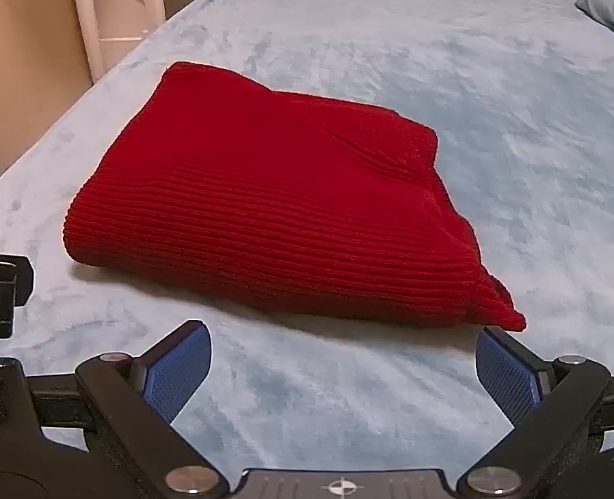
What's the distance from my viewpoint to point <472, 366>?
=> 13.2in from the camera.
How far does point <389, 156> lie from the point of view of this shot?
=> Looks like 15.9in.
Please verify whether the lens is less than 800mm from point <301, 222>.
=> yes
